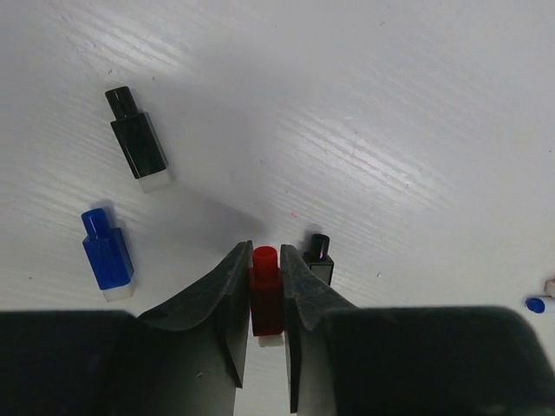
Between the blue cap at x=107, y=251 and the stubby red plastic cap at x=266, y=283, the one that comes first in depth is the stubby red plastic cap.
